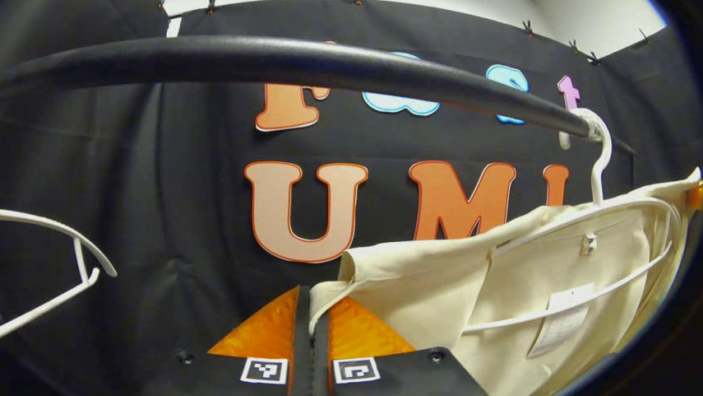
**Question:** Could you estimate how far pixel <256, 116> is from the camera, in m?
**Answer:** 0.669 m.

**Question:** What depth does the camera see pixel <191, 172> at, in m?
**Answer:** 0.630 m.

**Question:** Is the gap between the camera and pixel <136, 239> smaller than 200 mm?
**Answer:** No.

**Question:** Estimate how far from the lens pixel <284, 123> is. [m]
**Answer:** 0.671 m.

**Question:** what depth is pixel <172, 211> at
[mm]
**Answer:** 589 mm.

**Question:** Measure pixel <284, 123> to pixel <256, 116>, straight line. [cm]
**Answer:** 9.1 cm.

